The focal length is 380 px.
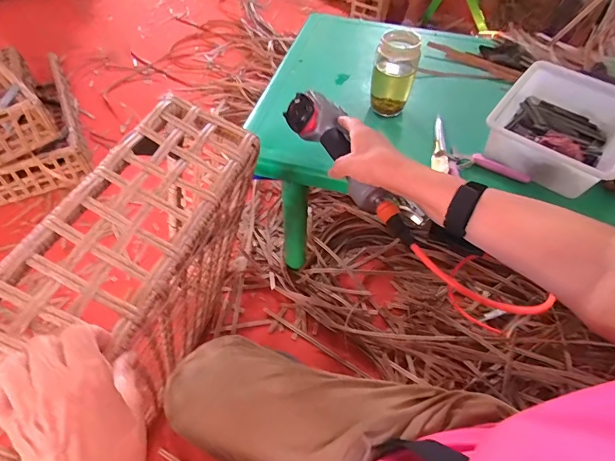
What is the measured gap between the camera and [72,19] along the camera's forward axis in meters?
1.89

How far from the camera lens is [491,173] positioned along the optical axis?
0.67 metres

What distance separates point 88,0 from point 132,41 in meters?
0.50

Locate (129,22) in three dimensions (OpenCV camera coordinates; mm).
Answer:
(-900, -1054, 1914)

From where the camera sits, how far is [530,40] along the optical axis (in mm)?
1074

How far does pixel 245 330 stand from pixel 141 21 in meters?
1.78

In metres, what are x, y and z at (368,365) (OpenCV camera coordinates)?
(0.152, 0.334, 0.938)

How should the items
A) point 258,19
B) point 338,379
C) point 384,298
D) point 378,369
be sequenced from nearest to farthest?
1. point 338,379
2. point 378,369
3. point 384,298
4. point 258,19

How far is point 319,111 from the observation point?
547 millimetres

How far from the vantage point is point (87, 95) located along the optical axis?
1527 millimetres

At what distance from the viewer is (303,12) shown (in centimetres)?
218.2

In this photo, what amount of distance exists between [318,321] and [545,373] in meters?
0.55

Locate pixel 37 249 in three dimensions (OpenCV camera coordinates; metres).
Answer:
(-0.251, 0.018, 0.352)

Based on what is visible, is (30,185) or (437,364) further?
(30,185)

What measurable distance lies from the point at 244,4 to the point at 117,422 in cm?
229.5

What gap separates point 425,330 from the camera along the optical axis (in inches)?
39.41

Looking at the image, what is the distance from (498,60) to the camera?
91.6cm

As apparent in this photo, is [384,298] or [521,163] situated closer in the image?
[521,163]

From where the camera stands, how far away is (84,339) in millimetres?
279

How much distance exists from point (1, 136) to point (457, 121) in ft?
3.90

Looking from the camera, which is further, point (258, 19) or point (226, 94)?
point (258, 19)

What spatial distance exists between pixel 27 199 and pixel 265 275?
0.81 m

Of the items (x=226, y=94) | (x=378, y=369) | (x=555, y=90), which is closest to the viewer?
(x=555, y=90)
